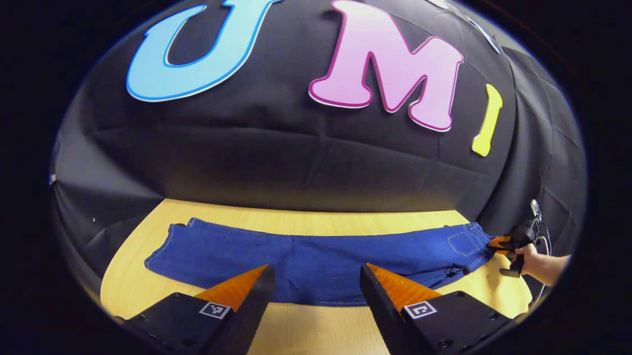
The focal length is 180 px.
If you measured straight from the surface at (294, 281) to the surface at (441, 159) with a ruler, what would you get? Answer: 52.8 centimetres
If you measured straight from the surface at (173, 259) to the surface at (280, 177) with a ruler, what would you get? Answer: 33.6 centimetres
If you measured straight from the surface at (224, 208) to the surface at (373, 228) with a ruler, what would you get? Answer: 44.2 centimetres
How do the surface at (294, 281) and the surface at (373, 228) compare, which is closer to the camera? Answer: the surface at (294, 281)
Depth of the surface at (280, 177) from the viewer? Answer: 41.8 centimetres
